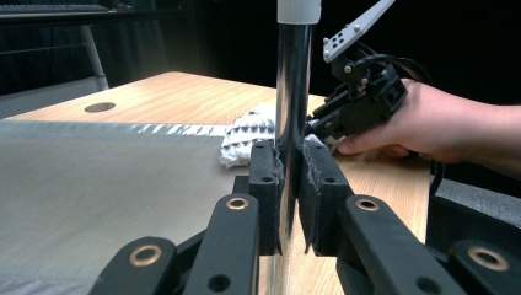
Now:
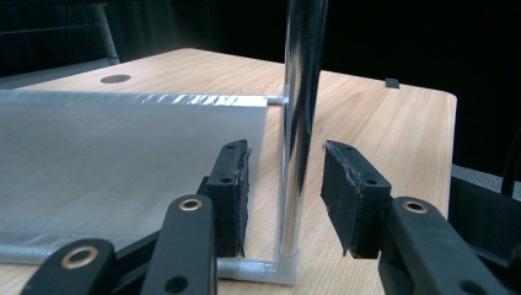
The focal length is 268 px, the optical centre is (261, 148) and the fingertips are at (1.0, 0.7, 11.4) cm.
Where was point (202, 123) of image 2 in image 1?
[197, 155]
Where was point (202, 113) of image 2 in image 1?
[197, 144]
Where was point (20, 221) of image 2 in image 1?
[12, 267]
